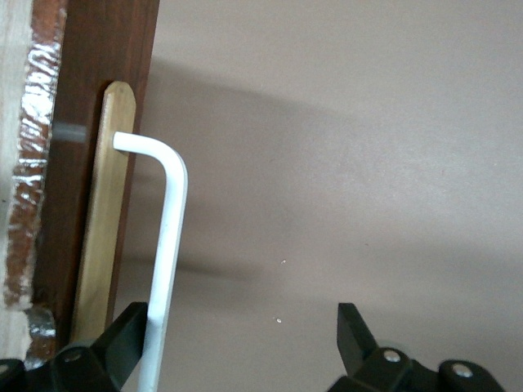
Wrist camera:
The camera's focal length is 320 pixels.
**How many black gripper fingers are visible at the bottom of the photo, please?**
Two

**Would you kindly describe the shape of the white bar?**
It is a long, slender bar that bends over at the top like a hook.

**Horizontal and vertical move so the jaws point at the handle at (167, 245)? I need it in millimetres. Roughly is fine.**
Left: 29 mm / up: 46 mm.

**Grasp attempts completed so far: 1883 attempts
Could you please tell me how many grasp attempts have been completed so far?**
1883 attempts

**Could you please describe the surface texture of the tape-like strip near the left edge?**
Wrinkled and shiny

